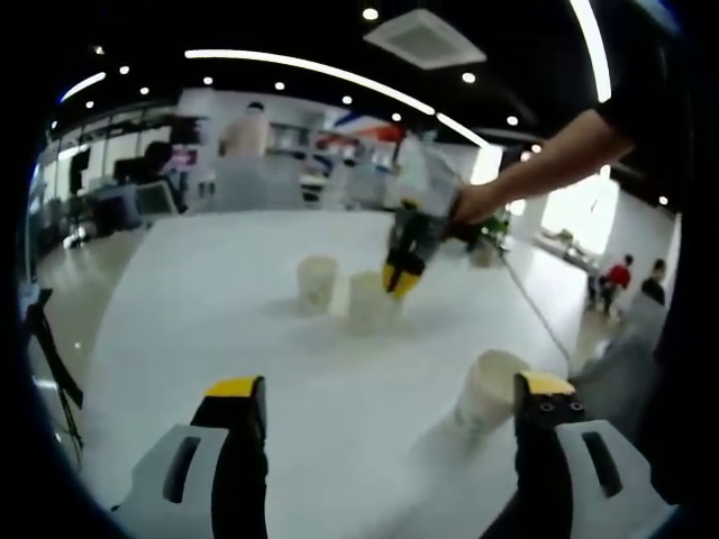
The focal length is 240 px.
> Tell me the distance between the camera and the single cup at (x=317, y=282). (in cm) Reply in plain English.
It's 37.9 centimeters away.
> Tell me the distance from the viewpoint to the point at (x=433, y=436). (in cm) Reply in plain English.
Close to 22.0 centimeters.
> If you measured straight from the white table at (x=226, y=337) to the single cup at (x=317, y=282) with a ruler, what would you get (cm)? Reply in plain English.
Around 17.2 centimeters.
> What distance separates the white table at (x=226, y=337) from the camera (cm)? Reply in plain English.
Roughly 28.1 centimeters from the viewpoint.
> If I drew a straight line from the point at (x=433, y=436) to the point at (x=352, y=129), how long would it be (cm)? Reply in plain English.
Around 595.8 centimeters.
